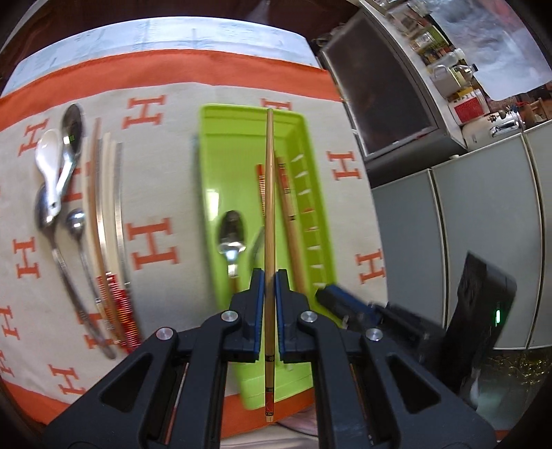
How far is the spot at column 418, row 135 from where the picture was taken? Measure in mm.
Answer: 465 mm
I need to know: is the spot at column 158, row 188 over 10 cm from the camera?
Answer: yes
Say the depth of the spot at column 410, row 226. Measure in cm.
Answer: 54.7 cm
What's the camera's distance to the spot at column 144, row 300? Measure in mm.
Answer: 163 mm
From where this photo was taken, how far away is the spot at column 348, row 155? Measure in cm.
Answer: 29.2 cm
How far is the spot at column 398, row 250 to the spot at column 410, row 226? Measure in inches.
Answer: 3.5 in
